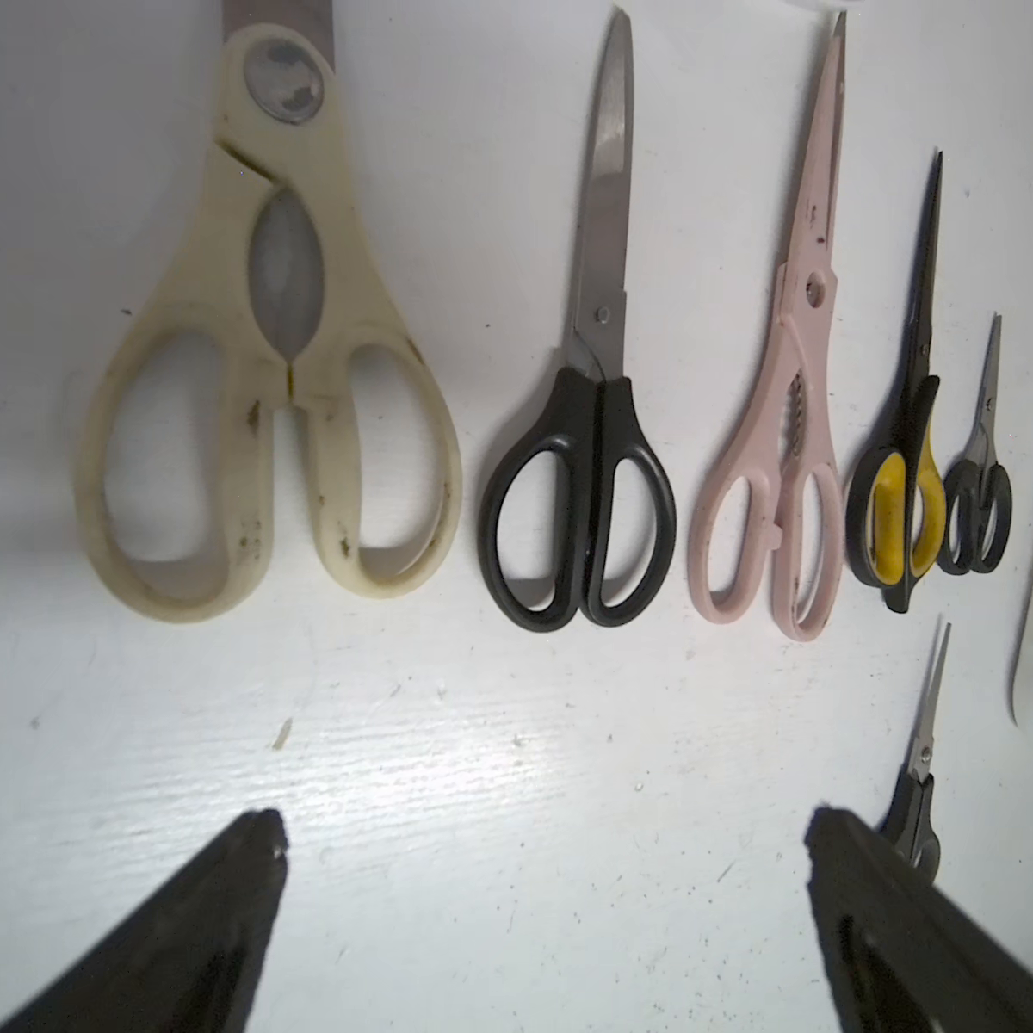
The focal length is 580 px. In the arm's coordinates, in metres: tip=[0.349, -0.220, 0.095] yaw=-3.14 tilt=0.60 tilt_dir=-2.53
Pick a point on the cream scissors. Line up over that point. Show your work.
Cream scissors: at (266, 358)
Going straight down, the gripper lands at: (410, 660)
Gap right in the image ~ -0.033 m
Gap up in the image ~ 0.076 m
Image right, in the arm's axes = (cos(yaw), sin(yaw)) = (cos(-3.14), sin(-3.14)) = (-1.000, -0.002)
Image up, in the arm's axes = (-sin(yaw), cos(yaw)) = (0.002, -1.000)
Move = gap right * image right + gap up * image up = -0.033 * (-1.000, -0.002) + 0.076 * (0.002, -1.000) = (0.033, -0.076) m
Goal = tip + move = (0.349, -0.220) + (0.033, -0.076) = (0.382, -0.296) m
Distance to move = sqrt(0.033**2 + (-0.076)**2) = 0.083 m
Lined up before the move (within 0.02 m)? 0.083 >= 0.02, so no
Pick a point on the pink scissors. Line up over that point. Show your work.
Pink scissors: at (788, 385)
Going straight down, the gripper lands at: (410, 660)
Gap right in the image ~ 0.143 m
Gap up in the image ~ 0.075 m
Image right, in the arm's axes = (cos(yaw), sin(yaw)) = (cos(-3.14), sin(-3.14)) = (-1.000, -0.002)
Image up, in the arm's axes = (-sin(yaw), cos(yaw)) = (0.002, -1.000)
Move = gap right * image right + gap up * image up = 0.143 * (-1.000, -0.002) + 0.075 * (0.002, -1.000) = (-0.143, -0.075) m
Goal = tip + move = (0.349, -0.220) + (-0.143, -0.075) = (0.206, -0.295) m
Distance to move = sqrt((-0.143)**2 + (-0.075)**2) = 0.161 m
Lined up before the move (within 0.02 m)? 0.161 >= 0.02, so no
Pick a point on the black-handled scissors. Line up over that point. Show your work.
Black-handled scissors: at (590, 385)
Going straight down, the gripper lands at: (410, 660)
Gap right in the image ~ 0.053 m
Gap up in the image ~ 0.073 m
Image right, in the arm's axes = (cos(yaw), sin(yaw)) = (cos(-3.14), sin(-3.14)) = (-1.000, -0.002)
Image up, in the arm's axes = (-sin(yaw), cos(yaw)) = (0.002, -1.000)
Move = gap right * image right + gap up * image up = 0.053 * (-1.000, -0.002) + 0.073 * (0.002, -1.000) = (-0.053, -0.073) m
Goal = tip + move = (0.349, -0.220) + (-0.053, -0.073) = (0.296, -0.293) m
Distance to move = sqrt((-0.053)**2 + (-0.073)**2) = 0.090 m
Lined up before the move (within 0.02 m)? 0.090 >= 0.02, so no
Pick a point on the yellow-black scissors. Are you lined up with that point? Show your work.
Yellow-black scissors: at (908, 448)
Going straight down, the gripper lands at: (410, 660)
Gap right in the image ~ 0.210 m
Gap up in the image ~ 0.052 m
Image right, in the arm's axes = (cos(yaw), sin(yaw)) = (cos(-3.14), sin(-3.14)) = (-1.000, -0.002)
Image up, in the arm's axes = (-sin(yaw), cos(yaw)) = (0.002, -1.000)
Move = gap right * image right + gap up * image up = 0.210 * (-1.000, -0.002) + 0.052 * (0.002, -1.000) = (-0.210, -0.052) m
Goal = tip + move = (0.349, -0.220) + (-0.210, -0.052) = (0.139, -0.272) m
Distance to move = sqrt((-0.210)**2 + (-0.052)**2) = 0.216 m
Lined up (within 0.02 m)? 0.216 >= 0.02, so no
